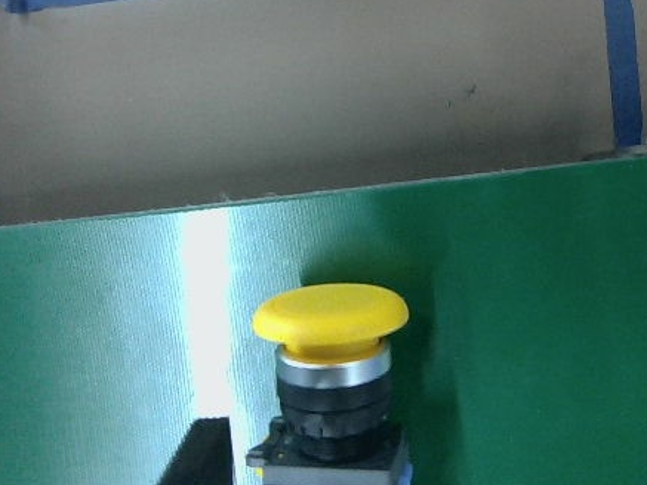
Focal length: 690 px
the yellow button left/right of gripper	left
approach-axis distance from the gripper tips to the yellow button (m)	0.012
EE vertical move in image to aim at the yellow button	up
